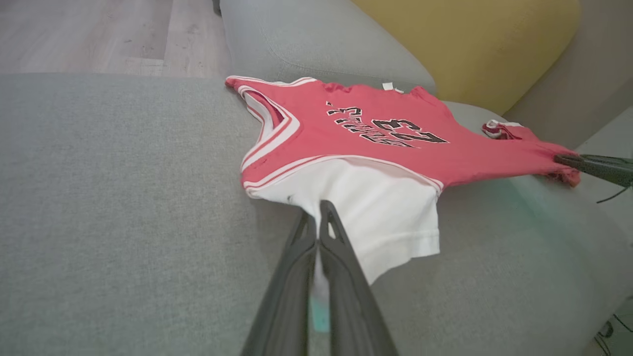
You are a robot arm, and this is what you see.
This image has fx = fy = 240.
<question>Tell me the distance from the viewpoint to the surface at (582,197).</question>
<answer>459 mm.</answer>
<question>Tell me the distance from the viewpoint to the surface at (214,336).</question>
<answer>157 mm.</answer>
<question>Tell me the distance from the viewpoint to the surface at (479,263).</question>
<answer>261 mm.</answer>
<question>Tell me the distance from the viewpoint to the surface at (160,321).</question>
<answer>153 mm.</answer>
<question>Tell me the distance from the viewpoint to the surface at (276,56).</question>
<answer>561 mm.</answer>
